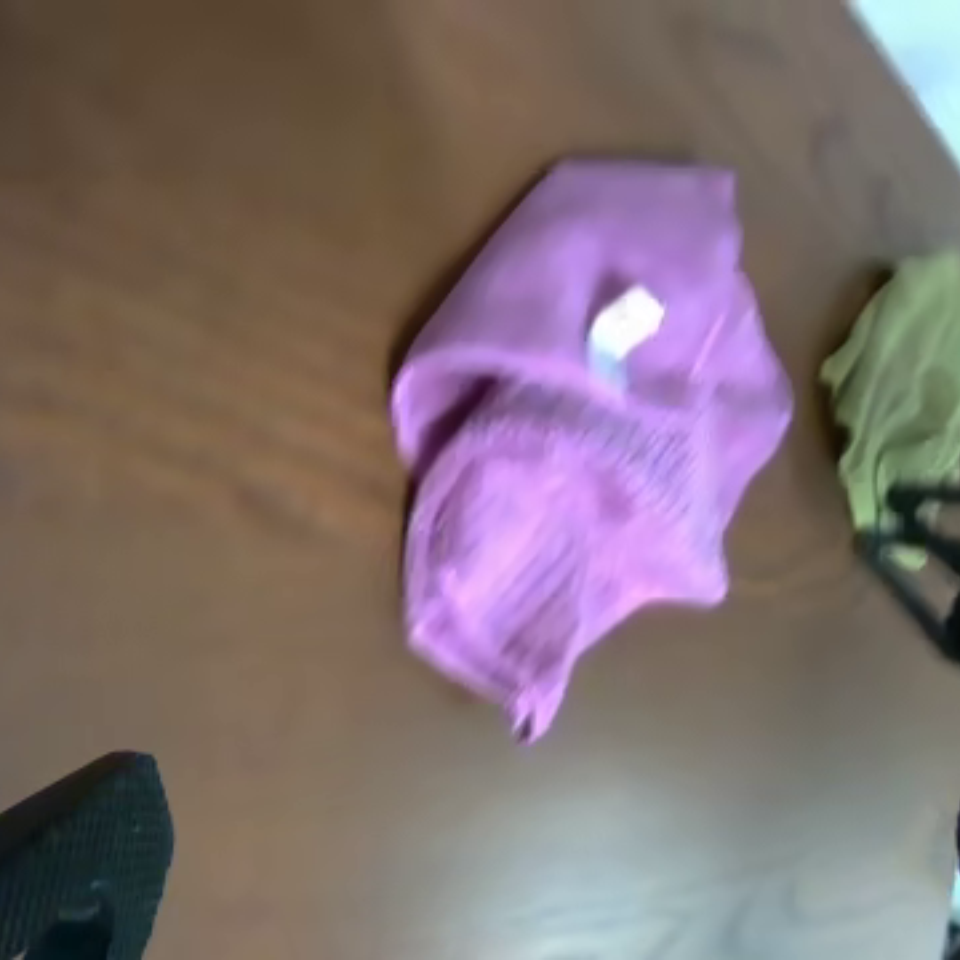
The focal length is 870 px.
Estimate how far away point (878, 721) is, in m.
0.66
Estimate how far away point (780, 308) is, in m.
0.47
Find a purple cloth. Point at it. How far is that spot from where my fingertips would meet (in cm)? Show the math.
Where the fingertips would meet: at (539, 788), depth ≈ 9.5 cm
Purple cloth: at (585, 462), depth ≈ 29.2 cm
Ahead = object depth − fingertip depth = 29.2 − 9.5 = 19.7 cm
Right of the fingertips ≈ 1.3 cm
Down from the fingertips ≈ -4.0 cm
Distance = √(ahead² + right² + down²) = √(19.7² + 1.3² + (-4.0)²) = 20.1 cm
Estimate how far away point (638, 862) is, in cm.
43.3
